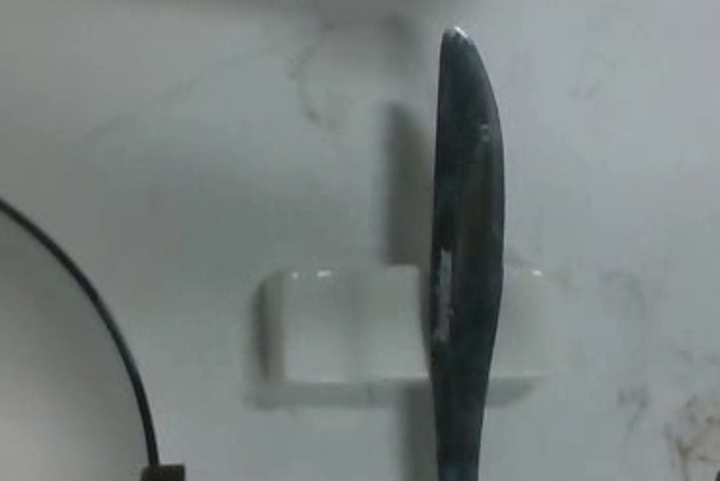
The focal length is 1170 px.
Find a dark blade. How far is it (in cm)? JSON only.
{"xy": [466, 259], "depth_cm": 31.1}
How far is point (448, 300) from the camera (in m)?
0.311
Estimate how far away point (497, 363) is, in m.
0.313
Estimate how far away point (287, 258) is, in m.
0.332
